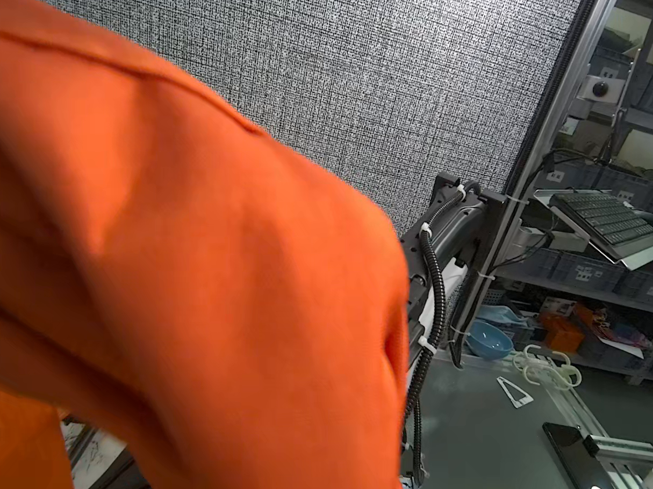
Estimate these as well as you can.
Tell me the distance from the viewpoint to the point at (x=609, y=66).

57.7 cm

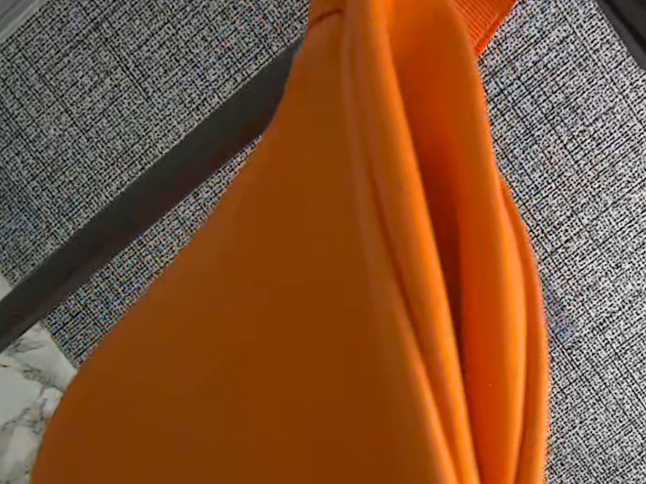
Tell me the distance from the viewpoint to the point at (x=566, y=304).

52.9 cm

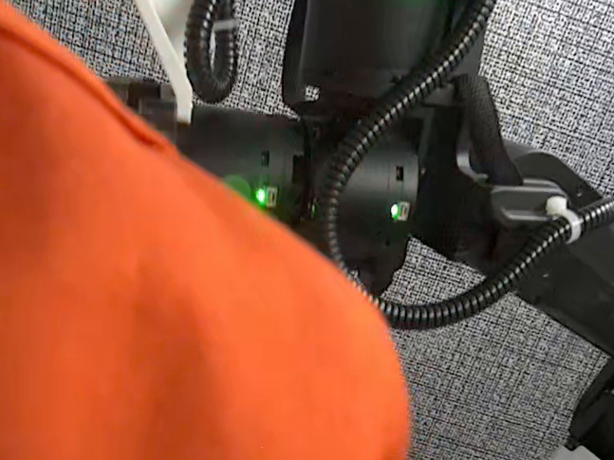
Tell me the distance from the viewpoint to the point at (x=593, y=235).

32.9 cm

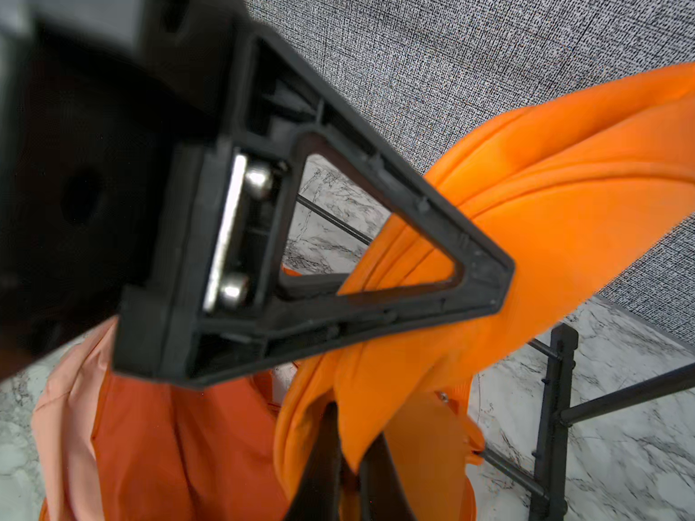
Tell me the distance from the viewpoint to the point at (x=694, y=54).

37.2 cm

